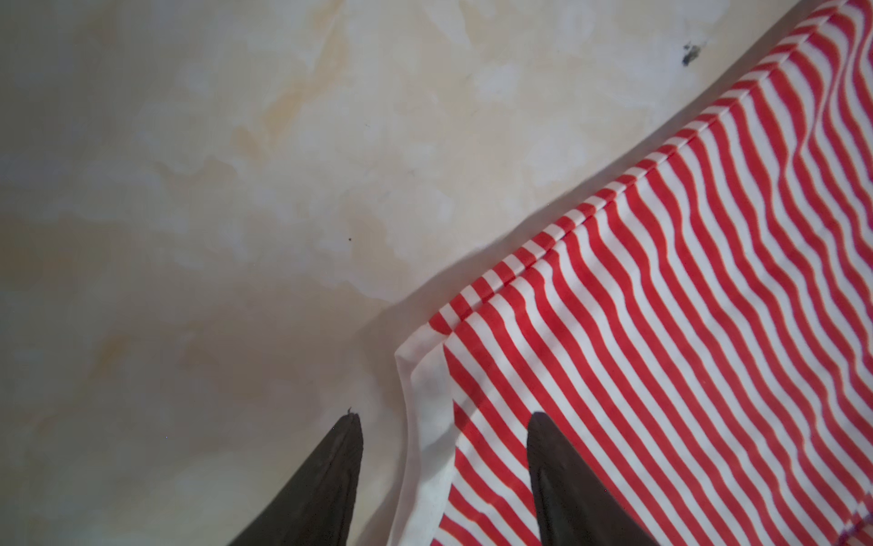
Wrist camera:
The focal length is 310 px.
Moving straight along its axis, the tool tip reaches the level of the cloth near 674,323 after 0.04 metres.
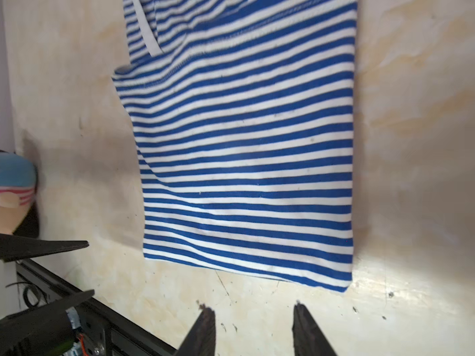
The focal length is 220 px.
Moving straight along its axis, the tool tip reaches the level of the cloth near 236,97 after 0.14 metres.
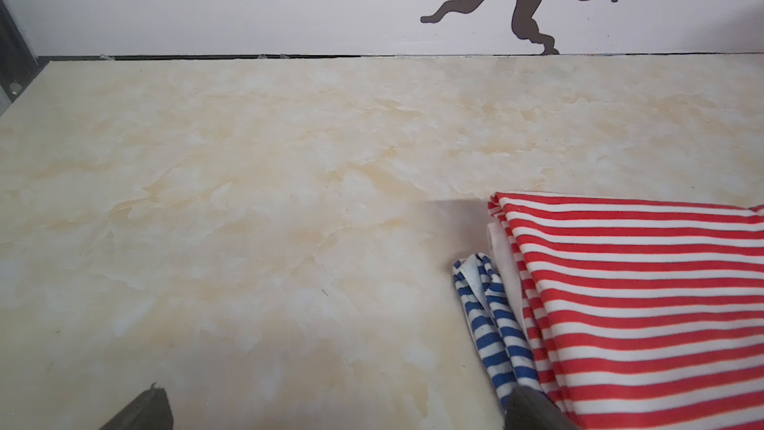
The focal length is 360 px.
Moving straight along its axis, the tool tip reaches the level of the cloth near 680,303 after 0.08 metres.
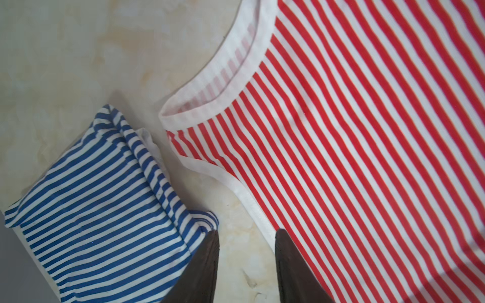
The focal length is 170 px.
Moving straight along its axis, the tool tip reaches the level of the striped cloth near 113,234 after 0.06 metres.
